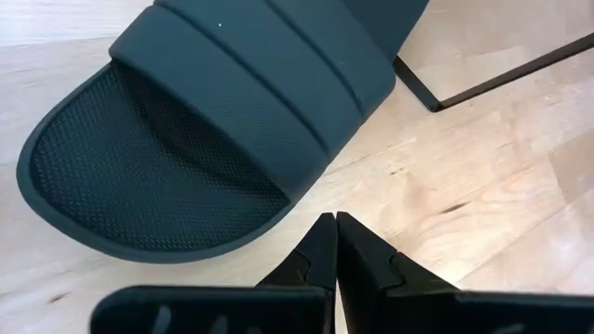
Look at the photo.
Before approaching the black slide near (x=213, y=121), the arm must first move 1.5 inches to the left and 1.4 inches up.
